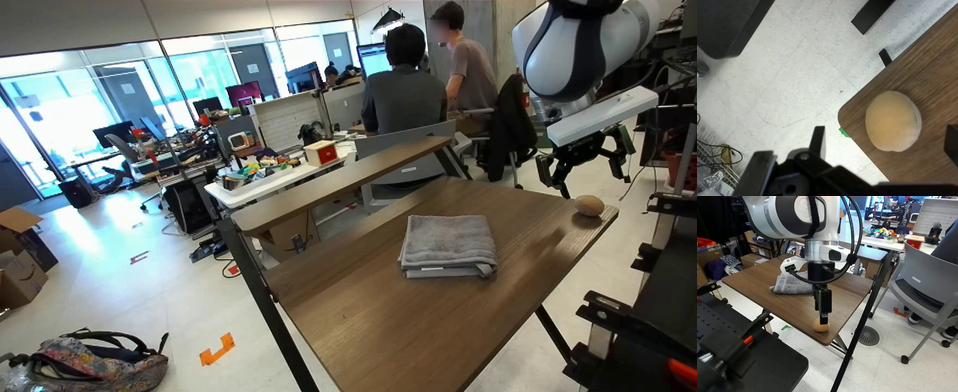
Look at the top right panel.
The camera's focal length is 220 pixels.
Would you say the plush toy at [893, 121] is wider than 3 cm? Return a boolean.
True

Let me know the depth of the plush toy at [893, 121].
~18 cm

